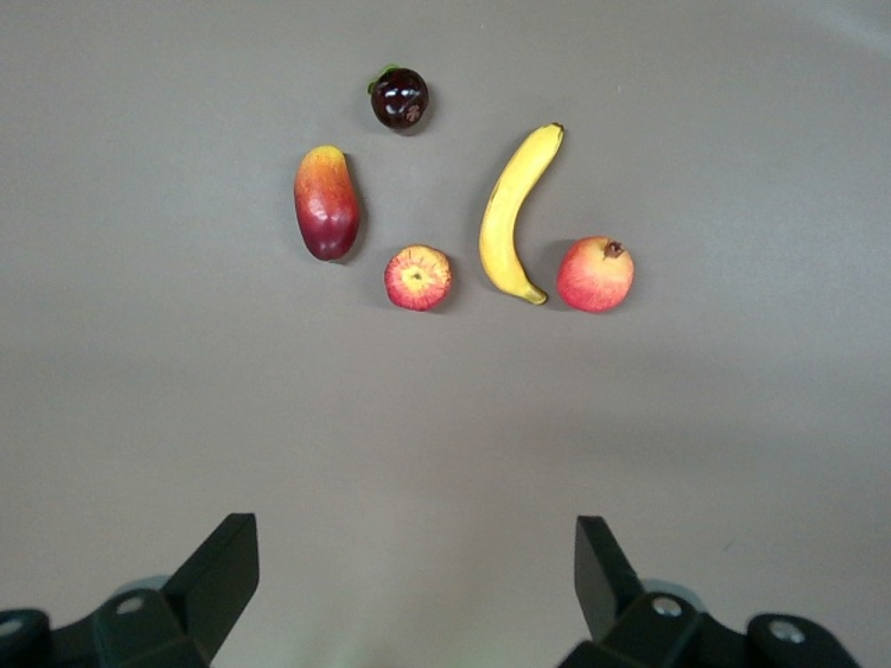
(1) Tell me the sideways offset of the apple located at (595, 274) relative to the end effector. In mm, please. Tell me briefly.
Solution: That's 153 millimeters right.
(2) How far ahead of the fingertips is the apple located at (595, 274), measured along the gripper's pointing direction (mm)? Tell me briefly.
Solution: Roughly 380 millimeters.
(3) Which way in the onboard image, up or down, gets the tool pointing at the apple located at (595, 274)? Tell me briefly.
Solution: It's up.
